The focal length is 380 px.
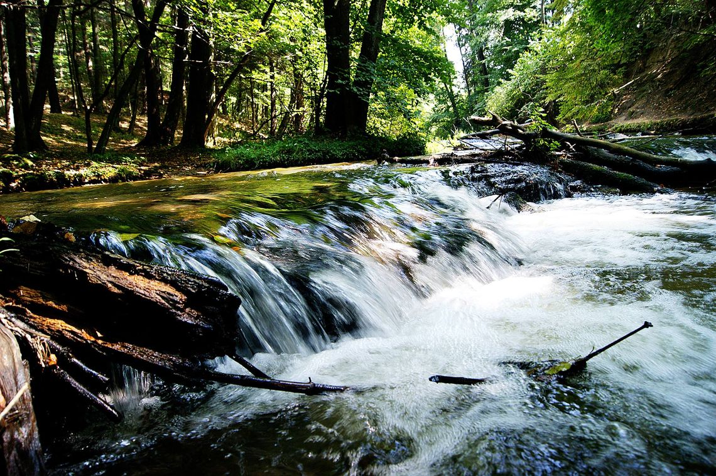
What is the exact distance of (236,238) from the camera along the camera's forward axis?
349 centimetres

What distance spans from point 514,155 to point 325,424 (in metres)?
9.23

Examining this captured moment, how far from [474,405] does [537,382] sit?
41cm

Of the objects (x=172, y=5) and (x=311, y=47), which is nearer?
(x=172, y=5)

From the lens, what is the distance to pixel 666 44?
14.5 meters

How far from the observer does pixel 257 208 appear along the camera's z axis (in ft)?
15.0

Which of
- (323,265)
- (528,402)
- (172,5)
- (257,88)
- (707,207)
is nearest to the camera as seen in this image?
(528,402)

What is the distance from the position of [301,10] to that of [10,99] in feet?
35.2

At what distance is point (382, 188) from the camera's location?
675 centimetres

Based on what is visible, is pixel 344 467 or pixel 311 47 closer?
pixel 344 467

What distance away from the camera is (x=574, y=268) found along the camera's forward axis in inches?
158

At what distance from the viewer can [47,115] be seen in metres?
20.8

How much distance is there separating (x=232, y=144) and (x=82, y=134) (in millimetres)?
10818

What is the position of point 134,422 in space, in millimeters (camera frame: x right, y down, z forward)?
(-1052, 868, 1768)

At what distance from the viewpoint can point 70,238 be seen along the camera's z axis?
2.17 m

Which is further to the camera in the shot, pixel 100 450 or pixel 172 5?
pixel 172 5

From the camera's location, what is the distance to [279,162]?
11266 mm

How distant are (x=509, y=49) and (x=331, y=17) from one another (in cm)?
2328

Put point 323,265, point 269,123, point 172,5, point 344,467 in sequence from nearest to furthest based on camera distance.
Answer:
point 344,467 < point 323,265 < point 172,5 < point 269,123

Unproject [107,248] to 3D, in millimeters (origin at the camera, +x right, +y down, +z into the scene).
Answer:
(-1723, 71, 2584)

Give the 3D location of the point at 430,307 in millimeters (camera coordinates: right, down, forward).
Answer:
(663, 635, 3432)

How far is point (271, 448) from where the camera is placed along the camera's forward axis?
1.59 meters

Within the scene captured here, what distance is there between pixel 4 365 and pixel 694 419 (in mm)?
2690
